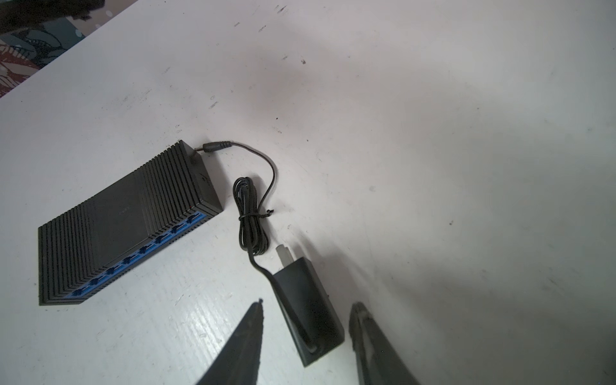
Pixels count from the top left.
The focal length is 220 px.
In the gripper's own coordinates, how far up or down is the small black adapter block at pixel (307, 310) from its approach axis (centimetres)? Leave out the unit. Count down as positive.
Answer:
3
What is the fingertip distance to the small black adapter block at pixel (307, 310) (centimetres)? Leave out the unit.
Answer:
3
